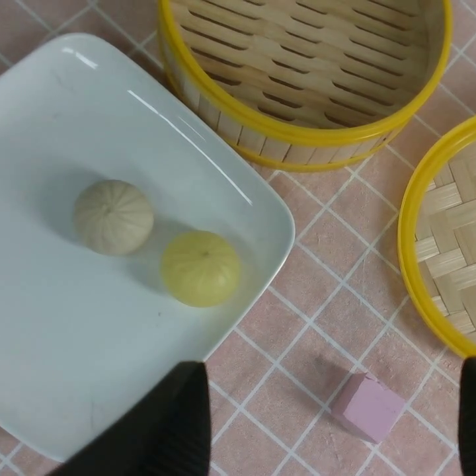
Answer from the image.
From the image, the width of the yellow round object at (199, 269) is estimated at 5.4 centimeters.
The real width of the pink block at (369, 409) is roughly 4.3 centimeters.
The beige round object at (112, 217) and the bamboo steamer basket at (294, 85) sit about 17.5 centimeters from each other.
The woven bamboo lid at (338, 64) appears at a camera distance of 48.1 centimeters.
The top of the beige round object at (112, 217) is 4.6 centimeters above the table.
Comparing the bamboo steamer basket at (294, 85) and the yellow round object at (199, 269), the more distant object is the bamboo steamer basket.
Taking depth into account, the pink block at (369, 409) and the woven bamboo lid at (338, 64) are 26.8 centimeters apart.
